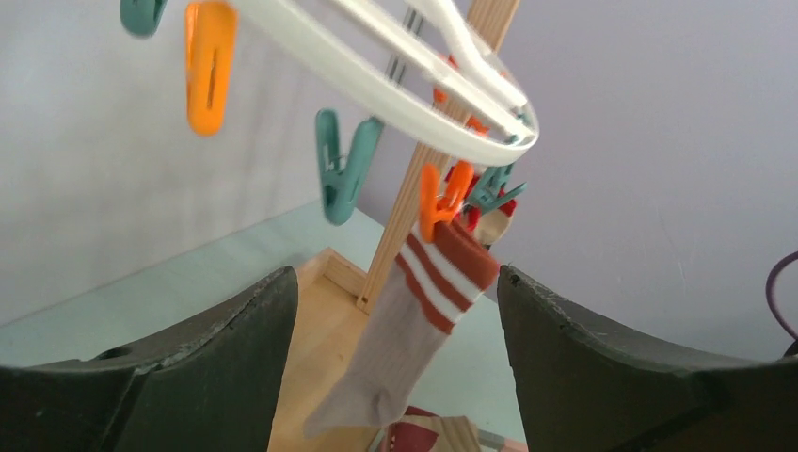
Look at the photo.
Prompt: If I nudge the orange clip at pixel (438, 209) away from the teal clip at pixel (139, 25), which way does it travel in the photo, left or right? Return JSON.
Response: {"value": "right"}

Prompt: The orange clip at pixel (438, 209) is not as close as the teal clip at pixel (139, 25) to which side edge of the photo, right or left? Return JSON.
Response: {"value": "left"}

